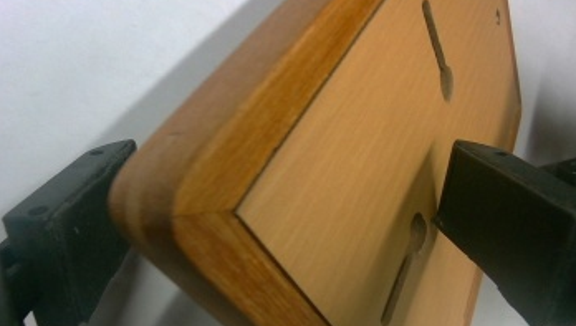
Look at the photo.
1. How far back from the lens is the point at (182, 323) in mm?
Close to 101 mm.
2. How much distance separates the camera from the point at (345, 217) in mm?
The point at (345, 217) sits about 66 mm away.
3. Which is closer to where the photo was taken from, the point at (434, 80) or the point at (545, 300)?
Looks like the point at (545, 300).
4. What is the distance between the camera and the point at (465, 268) in mm?
About 130 mm.
5. depth check: the point at (209, 71) vs the point at (427, 244), which is farther
I'd go with the point at (209, 71).
